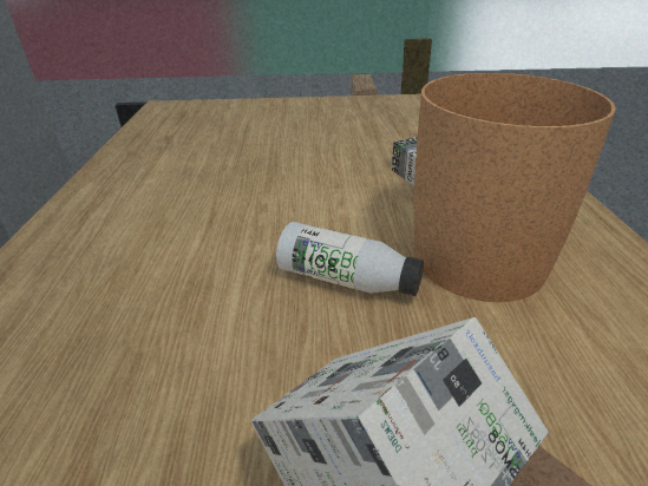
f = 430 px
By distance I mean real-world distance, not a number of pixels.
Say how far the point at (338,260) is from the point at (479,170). Roughly 130 millimeters.
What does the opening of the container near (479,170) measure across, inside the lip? Roughly 131 millimeters.
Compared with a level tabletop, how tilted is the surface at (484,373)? Roughly 40 degrees.
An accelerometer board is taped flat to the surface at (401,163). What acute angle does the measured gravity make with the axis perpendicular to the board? Roughly 90 degrees.
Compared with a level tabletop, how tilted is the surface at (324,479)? Roughly 90 degrees.
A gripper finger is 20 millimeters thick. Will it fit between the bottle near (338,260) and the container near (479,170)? No.
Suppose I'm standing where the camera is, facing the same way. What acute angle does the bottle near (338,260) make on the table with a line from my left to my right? Roughly 24 degrees.
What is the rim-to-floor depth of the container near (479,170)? Roughly 152 millimeters.
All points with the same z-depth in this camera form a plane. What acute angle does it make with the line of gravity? Roughly 36 degrees.
